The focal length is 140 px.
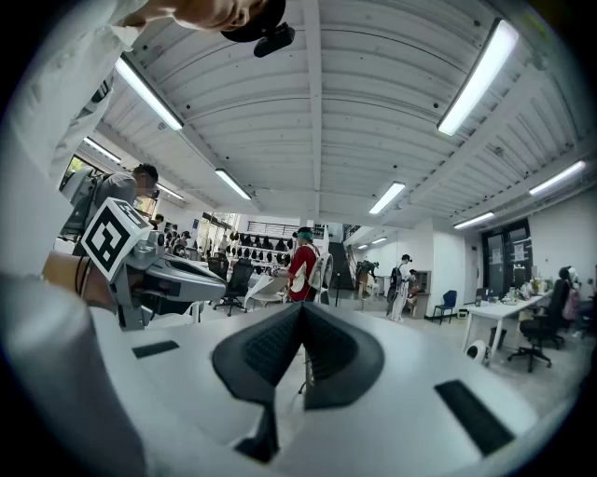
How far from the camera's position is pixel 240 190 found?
2742 mm

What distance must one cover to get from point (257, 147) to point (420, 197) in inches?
119.88

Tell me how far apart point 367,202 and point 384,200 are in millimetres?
1085

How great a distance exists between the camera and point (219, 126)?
1536 mm

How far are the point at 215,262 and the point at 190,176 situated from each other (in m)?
2.343

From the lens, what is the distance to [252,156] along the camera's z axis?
2201 mm

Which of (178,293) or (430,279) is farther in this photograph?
(430,279)

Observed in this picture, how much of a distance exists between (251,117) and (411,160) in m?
2.370

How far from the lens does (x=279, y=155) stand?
2142 millimetres

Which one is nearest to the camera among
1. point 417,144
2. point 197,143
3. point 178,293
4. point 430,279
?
point 178,293

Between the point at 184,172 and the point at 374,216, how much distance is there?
17.952ft

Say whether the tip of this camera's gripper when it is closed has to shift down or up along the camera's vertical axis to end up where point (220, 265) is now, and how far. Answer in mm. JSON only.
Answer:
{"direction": "down", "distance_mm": 605}

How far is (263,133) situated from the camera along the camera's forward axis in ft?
5.590

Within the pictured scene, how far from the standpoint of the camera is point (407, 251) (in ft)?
13.355

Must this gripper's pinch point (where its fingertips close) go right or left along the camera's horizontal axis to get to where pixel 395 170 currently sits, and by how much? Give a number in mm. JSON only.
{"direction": "right", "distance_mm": 1544}

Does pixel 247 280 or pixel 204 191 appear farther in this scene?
pixel 204 191

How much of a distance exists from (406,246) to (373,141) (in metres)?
3.989

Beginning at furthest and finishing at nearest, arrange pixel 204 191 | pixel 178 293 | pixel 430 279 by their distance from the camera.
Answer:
pixel 204 191 > pixel 430 279 > pixel 178 293

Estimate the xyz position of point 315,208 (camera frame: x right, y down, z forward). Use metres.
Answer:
(0.308, -0.709, 3.732)

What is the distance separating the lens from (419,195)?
7.133ft

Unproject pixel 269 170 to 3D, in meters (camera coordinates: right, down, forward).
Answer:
(-0.697, -1.277, 2.589)

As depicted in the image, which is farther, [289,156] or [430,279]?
[430,279]

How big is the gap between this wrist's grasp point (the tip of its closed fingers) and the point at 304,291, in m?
1.500

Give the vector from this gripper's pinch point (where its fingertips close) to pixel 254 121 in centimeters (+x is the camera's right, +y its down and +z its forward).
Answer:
(-65.4, -154.3, 138.9)

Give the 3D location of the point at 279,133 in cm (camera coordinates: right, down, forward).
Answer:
(-34.8, -140.6, 169.4)

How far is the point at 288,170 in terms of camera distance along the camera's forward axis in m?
2.556

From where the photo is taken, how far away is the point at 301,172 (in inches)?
101.13
